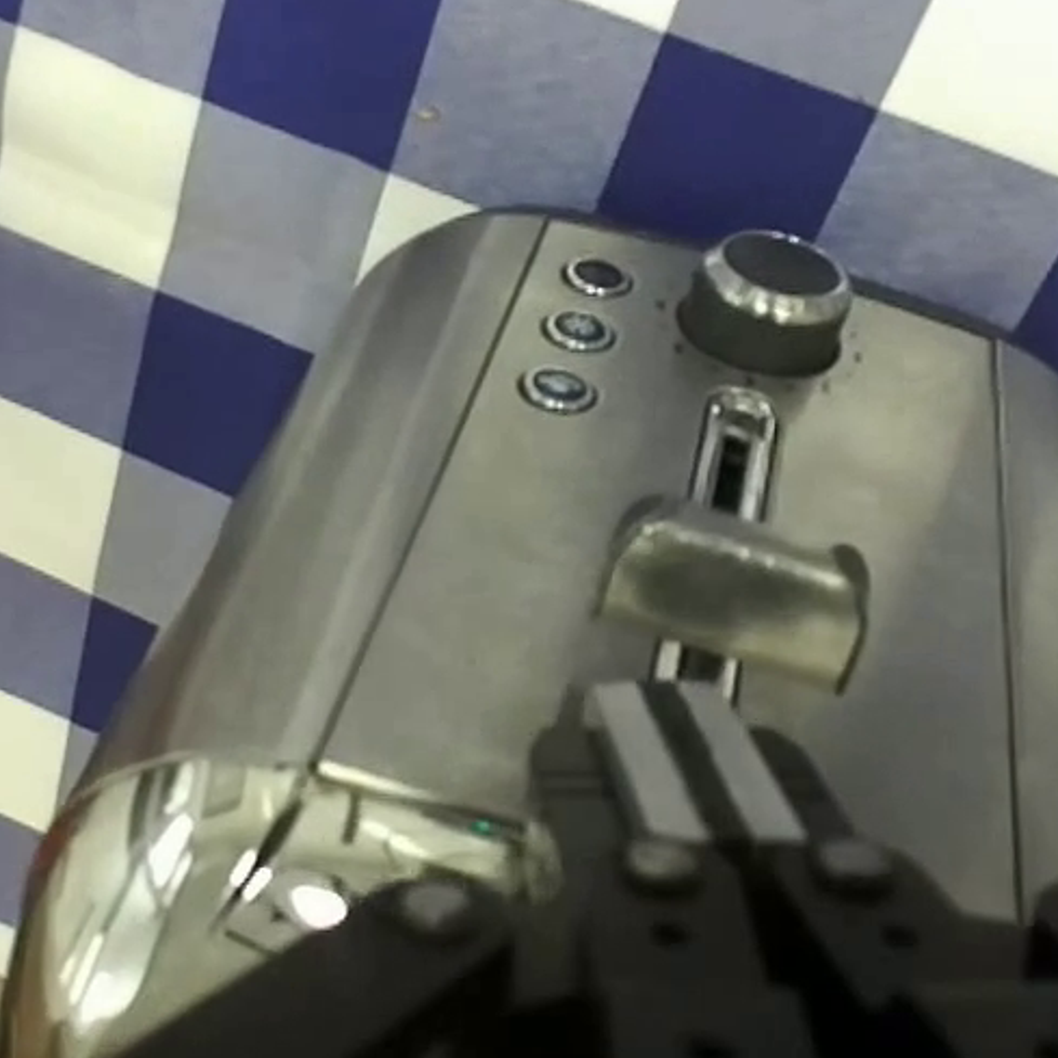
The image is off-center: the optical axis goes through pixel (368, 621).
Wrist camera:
camera frame is x right, y down, z forward. where is the toaster, in centimeters?

[4.4, -2.4, 23.8]

Provide the 3D position vector of the knob in the camera's frame, axes x right, y down, z forward, in centimeters.

[6.5, -5.2, 25.4]

